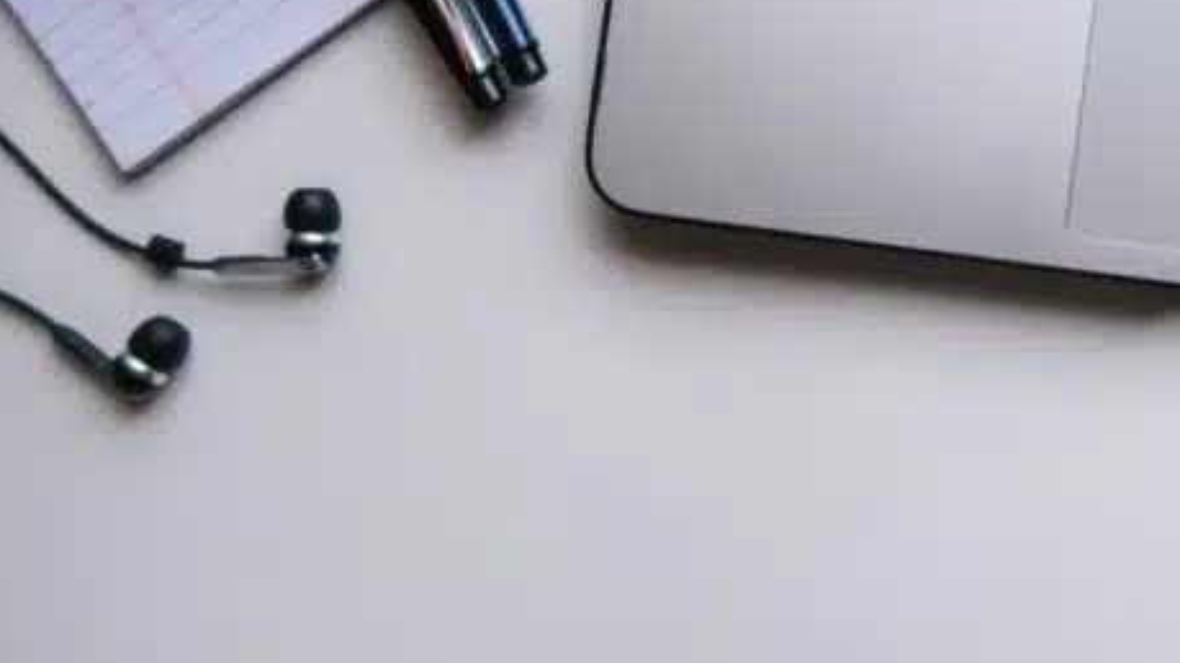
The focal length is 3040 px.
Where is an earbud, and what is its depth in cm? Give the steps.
Pixel: (299, 245)
Edges: (152, 265), (343, 229)
Size in the image = √((343 - 152)² + (265 - 229)²) = 194 px
Physical size ≈ 4.3 cm
Distance = focal length × physical size / size in the image = 3040 × 4.3 / 194 = 67.4 cm
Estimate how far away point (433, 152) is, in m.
0.691
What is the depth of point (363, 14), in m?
0.693
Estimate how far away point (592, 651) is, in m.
0.679
